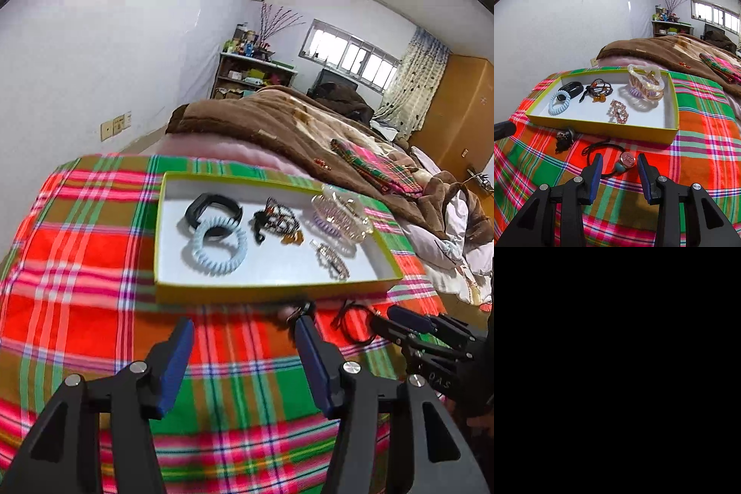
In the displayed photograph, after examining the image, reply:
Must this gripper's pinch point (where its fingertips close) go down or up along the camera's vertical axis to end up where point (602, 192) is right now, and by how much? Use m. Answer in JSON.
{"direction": "down", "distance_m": 0.037}

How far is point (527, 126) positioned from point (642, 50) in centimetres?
45.1

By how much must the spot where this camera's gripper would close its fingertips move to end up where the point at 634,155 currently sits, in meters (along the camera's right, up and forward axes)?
(0.019, 0.002, 0.014)

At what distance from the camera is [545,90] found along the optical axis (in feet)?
0.793

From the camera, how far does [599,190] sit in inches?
4.67

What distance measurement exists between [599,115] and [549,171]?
120 millimetres

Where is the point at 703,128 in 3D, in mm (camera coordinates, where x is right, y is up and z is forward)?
(135, -7, 147)

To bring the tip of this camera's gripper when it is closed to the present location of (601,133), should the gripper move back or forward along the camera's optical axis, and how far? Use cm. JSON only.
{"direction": "forward", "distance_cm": 3.1}

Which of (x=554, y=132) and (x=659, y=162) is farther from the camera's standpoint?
(x=554, y=132)

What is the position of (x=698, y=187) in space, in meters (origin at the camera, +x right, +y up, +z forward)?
(0.057, -0.045, 0.059)

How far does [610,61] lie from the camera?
44.2 cm

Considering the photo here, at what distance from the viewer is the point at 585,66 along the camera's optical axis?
1062mm

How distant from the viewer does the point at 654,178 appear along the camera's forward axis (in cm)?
7.8

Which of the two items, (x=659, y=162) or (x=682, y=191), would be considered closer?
(x=682, y=191)

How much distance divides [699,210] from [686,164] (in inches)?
3.41

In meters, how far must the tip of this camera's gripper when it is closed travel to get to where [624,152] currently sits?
0.016

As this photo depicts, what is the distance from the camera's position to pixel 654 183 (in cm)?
7.3

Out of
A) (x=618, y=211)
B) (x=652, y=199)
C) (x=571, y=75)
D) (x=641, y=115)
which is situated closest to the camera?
(x=652, y=199)

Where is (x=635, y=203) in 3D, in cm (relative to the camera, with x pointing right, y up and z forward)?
(1.9, -8.6, 10.4)

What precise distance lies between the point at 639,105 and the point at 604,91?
0.280 ft

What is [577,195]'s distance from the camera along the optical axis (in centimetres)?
6.1

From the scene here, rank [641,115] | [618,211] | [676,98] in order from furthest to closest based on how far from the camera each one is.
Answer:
[641,115]
[676,98]
[618,211]

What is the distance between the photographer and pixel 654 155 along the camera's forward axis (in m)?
0.137

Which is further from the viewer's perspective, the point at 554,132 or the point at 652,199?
the point at 554,132

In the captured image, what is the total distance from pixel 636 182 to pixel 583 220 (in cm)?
7.8

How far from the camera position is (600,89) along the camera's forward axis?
9.75 inches

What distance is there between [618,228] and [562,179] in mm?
94
